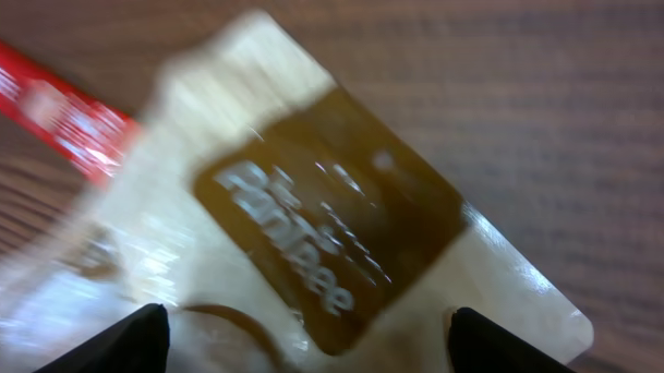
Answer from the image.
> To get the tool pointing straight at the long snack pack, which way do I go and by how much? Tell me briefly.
Just 12 mm to the left and 20 mm up.
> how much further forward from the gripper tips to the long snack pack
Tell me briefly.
The long snack pack: 21 mm.
